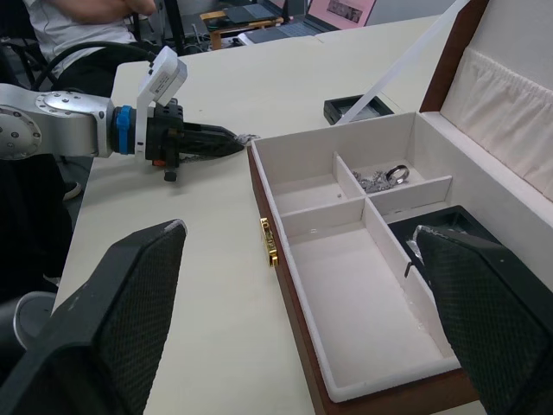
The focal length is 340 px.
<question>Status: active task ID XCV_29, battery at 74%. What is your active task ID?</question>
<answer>My active task ID is XCV_29.</answer>
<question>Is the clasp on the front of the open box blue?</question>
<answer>No, the clasp on the front of the open box is gold-coloured.</answer>
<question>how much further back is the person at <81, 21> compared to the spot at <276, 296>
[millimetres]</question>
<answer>932mm</answer>
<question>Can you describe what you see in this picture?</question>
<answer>An open brown box with white divided compartments holding some silvery jewellery sits on a pale table, with another robot arm reaching towards it, my dark gripper fingers in the foreground and people in the background.</answer>
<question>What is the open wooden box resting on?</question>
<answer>The open wooden box is on a pale table.</answer>
